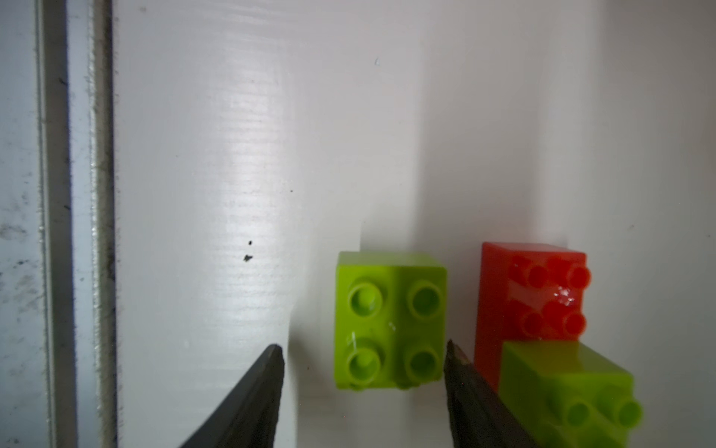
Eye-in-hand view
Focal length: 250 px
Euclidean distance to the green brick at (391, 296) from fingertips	0.03 m
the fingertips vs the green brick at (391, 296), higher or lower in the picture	lower
